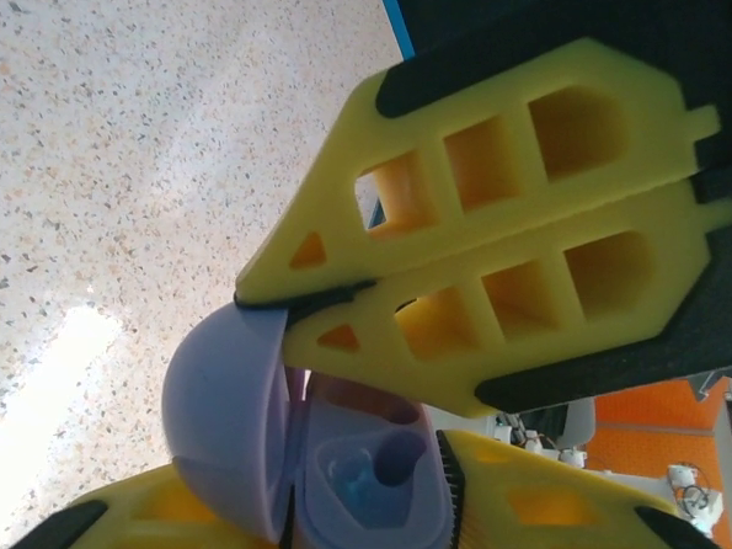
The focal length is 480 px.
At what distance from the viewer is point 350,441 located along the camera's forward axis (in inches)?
2.77

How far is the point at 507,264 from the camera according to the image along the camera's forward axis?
0.063 m

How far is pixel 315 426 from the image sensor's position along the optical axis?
73 millimetres

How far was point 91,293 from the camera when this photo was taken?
0.211 meters

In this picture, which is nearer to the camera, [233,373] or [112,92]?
[233,373]

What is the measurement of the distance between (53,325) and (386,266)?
0.614 ft

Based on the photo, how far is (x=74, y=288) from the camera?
0.671 feet

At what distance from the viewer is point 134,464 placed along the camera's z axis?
22.6 cm

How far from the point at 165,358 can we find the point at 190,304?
0.033 m

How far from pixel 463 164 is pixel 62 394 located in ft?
0.664

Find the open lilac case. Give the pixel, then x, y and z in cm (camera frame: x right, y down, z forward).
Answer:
(352, 475), at (-0.2, 2.9, 6.8)

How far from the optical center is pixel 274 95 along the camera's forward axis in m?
0.343

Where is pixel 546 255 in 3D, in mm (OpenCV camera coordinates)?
(23, -2, 62)

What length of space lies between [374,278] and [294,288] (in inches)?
0.47

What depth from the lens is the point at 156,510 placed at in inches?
2.52

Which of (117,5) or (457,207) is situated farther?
(117,5)

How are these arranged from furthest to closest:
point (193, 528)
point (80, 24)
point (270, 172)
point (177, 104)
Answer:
1. point (270, 172)
2. point (177, 104)
3. point (80, 24)
4. point (193, 528)

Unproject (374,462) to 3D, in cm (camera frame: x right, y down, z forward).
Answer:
(0.1, 2.8, 7.0)
